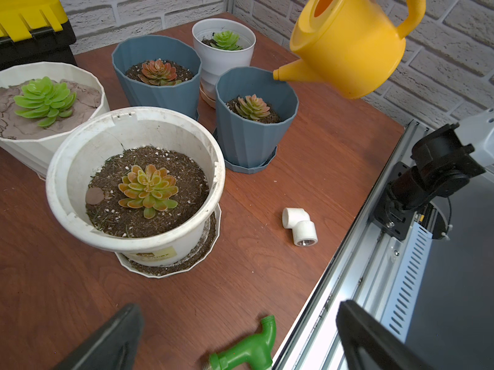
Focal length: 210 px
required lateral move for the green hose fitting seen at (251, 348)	right
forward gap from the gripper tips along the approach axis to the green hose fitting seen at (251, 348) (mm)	82
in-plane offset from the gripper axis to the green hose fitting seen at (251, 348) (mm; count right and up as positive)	13, -186
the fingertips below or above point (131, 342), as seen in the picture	above
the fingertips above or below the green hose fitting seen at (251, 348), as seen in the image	above
